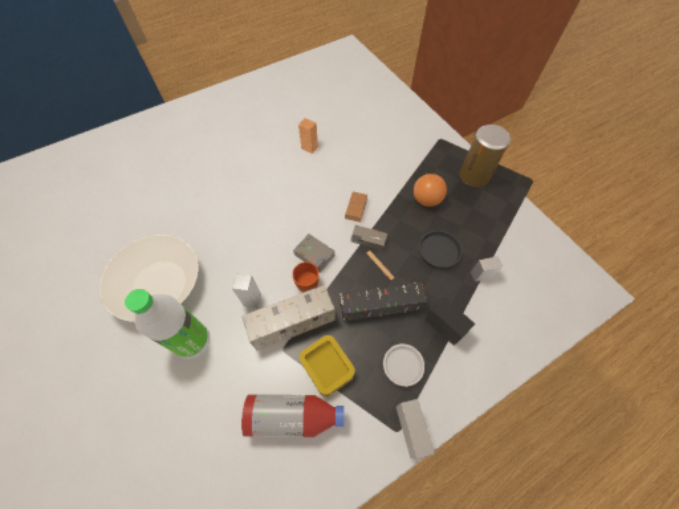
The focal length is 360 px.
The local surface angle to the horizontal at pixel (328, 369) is 0 deg.
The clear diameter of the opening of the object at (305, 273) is 4.5 cm.
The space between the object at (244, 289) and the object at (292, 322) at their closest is 2.8 cm.
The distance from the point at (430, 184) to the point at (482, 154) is 11.7 cm.
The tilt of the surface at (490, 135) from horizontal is 1 deg.
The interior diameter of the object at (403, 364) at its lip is 6.2 cm.
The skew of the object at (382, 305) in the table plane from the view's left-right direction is 9 deg.
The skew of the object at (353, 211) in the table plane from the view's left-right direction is 75 deg.
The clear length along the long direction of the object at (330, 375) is 6.4 cm.
